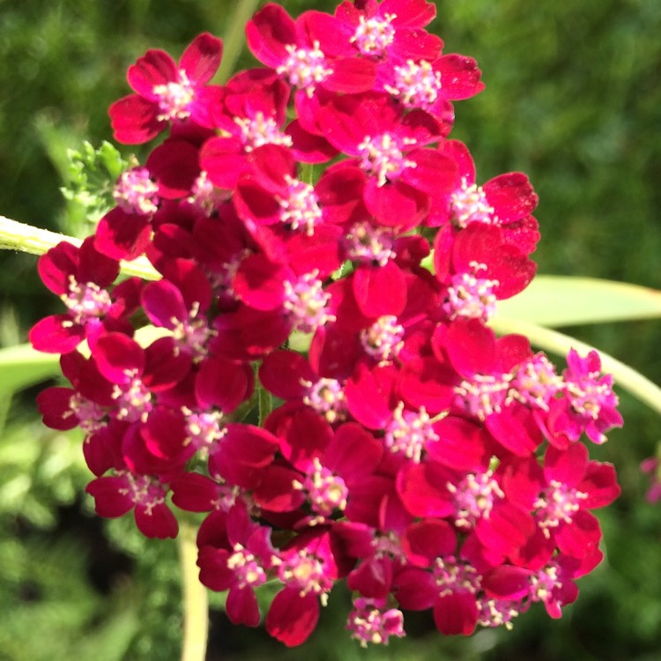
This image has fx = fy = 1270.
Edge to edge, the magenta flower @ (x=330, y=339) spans 45 mm.
